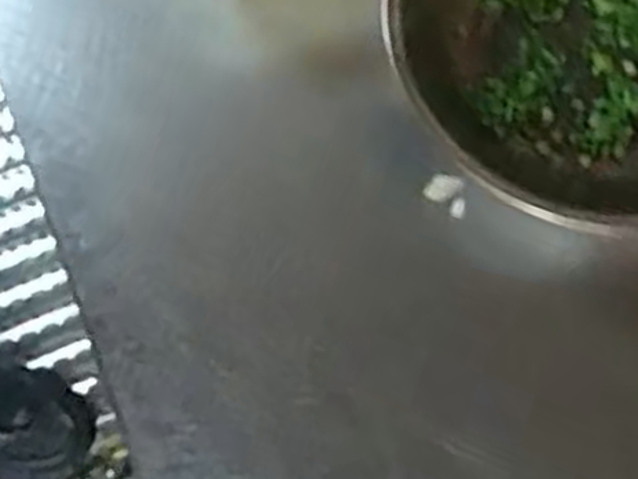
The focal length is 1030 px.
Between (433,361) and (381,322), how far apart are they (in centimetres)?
2.7

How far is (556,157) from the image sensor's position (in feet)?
1.514

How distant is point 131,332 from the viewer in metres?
0.445

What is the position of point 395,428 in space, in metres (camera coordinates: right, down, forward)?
(0.031, 0.077, 0.437)

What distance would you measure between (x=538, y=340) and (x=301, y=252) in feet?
0.357

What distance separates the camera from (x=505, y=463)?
1.417 ft

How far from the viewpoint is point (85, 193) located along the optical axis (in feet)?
1.537

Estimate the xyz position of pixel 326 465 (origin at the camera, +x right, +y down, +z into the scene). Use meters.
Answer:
(0.003, 0.091, 0.432)

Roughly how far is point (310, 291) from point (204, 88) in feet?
0.362

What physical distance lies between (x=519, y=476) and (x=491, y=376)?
0.041m

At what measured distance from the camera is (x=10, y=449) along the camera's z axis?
1175mm

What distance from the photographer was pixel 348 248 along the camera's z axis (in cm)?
46.5

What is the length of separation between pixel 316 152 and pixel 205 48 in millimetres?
76

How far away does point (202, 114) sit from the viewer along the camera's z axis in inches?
18.93

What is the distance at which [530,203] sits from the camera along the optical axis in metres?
0.412

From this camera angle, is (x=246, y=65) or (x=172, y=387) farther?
(x=246, y=65)

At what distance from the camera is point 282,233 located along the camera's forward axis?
466 mm

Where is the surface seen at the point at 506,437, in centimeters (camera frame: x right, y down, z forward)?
(7.7, 8.0, 43.6)
